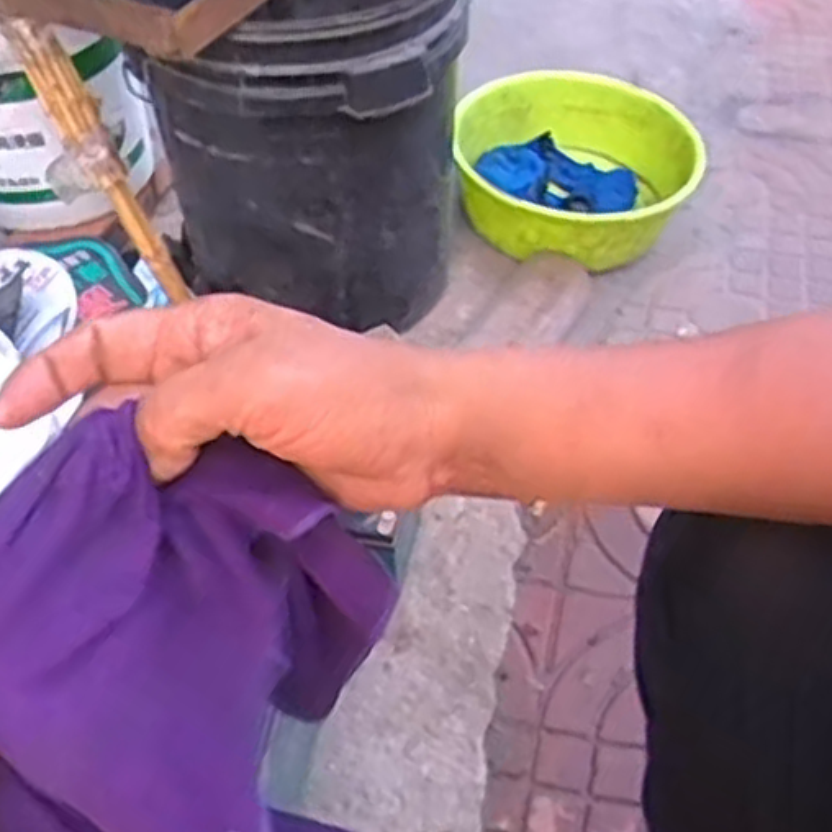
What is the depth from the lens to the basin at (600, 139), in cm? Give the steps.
Edges: (453, 158), (707, 158)
Actual size across the line of sight ≈ 34.2 cm
Size in the image = 707 - 453 = 254 px
Focal length ≈ 1000 px
Distance = focal length × actual size / size in the image = 1000 × 34.2 / 254 = 134.6 cm
